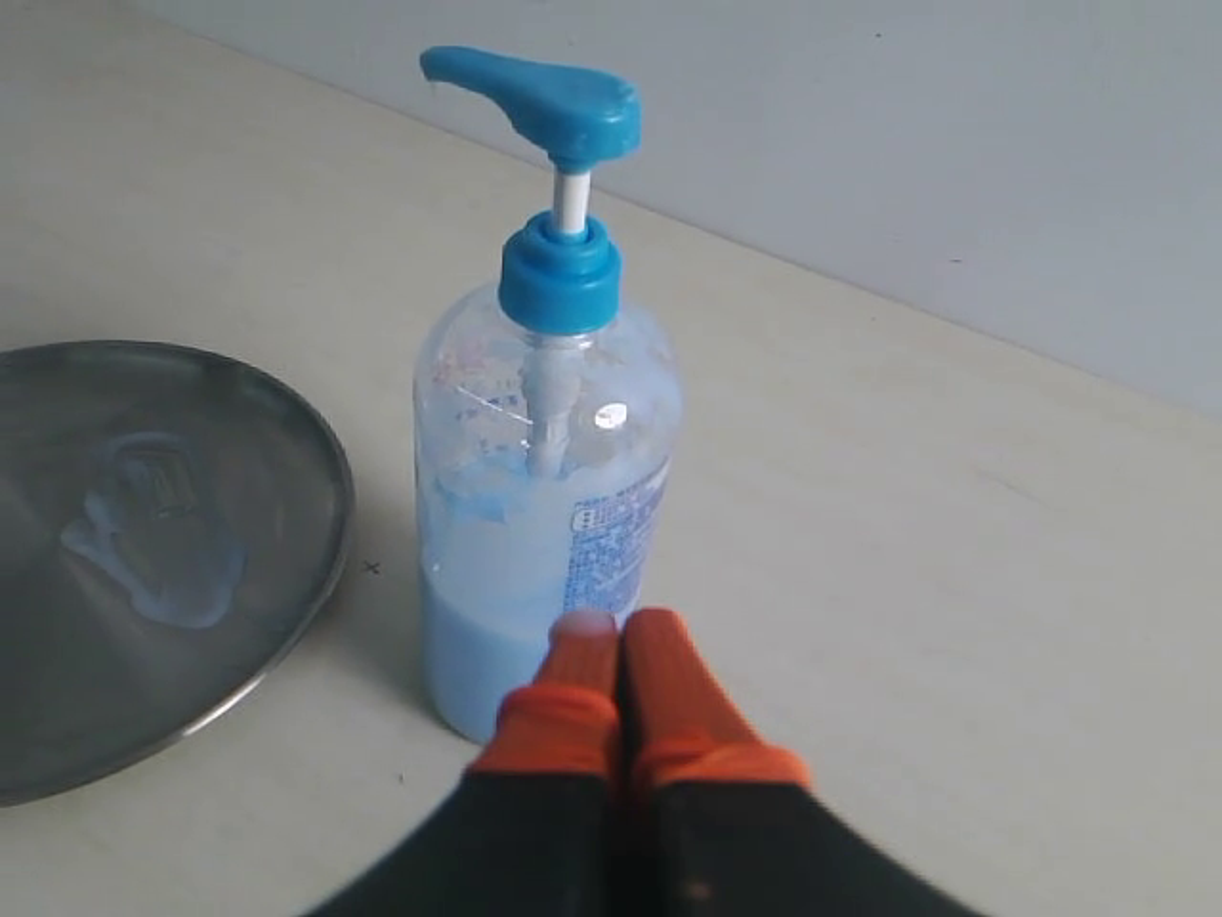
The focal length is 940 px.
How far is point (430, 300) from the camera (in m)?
0.586
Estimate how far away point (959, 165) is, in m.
0.568
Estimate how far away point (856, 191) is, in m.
0.611
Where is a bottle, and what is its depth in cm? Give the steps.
Pixel: (545, 386)
Opposite edges: (415, 395), (680, 395)
Apparent size = 680 - 415 = 265 px
Physical size: about 8.1 cm
Distance = focal length * physical size / apparent size = 940 * 8.1 / 265 = 28.7 cm
